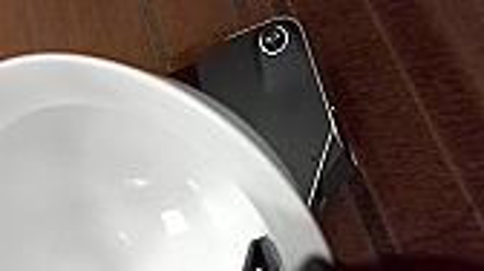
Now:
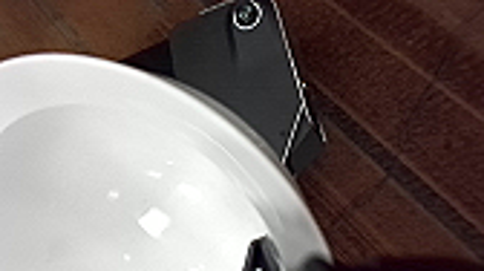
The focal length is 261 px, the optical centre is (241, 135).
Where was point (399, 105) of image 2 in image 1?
[429, 220]
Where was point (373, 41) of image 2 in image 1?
[434, 146]
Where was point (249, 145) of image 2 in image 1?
moved
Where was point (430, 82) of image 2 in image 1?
[473, 213]
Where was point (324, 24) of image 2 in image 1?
[392, 105]
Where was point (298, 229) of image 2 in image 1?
moved
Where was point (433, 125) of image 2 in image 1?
[454, 255]
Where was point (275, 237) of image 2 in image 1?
moved
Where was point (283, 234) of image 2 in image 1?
moved
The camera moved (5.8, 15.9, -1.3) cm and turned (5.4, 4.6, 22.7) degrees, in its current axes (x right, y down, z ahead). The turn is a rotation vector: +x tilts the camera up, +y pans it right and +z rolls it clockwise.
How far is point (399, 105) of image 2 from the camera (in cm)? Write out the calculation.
Same point in image 1: (429, 220)
Lens distortion: small
With the camera's turn undone = (429, 220) rotated by (-5.4, -4.6, -22.7) degrees = (425, 168)
Disparity in y = 168 - 105 = 63 px
Pixels from centre = 168 - 135 = 33 px
Depth = (focal length * move down - pixels from centre * move ahead) / disparity = (261 * 15.9 - 33 * (-1.3)) / 63 = (4149.9 - (-42.9)) / 63 = 4192.8 / 63 = 66.6 cm
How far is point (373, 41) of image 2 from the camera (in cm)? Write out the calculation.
Same point in image 1: (434, 146)
Lens distortion: small
With the camera's turn undone = (434, 146) rotated by (-5.4, -4.6, -22.7) degrees = (398, 102)
Disparity in y = 102 - 41 = 61 px
Pixels from centre = 102 - 135 = -33 px
Depth = (focal length * move down - pixels from centre * move ahead) / disparity = (261 * 15.9 - (-33) * (-1.3)) / 61 = (4149.9 - 42.9) / 61 = 4107 / 61 = 67.3 cm
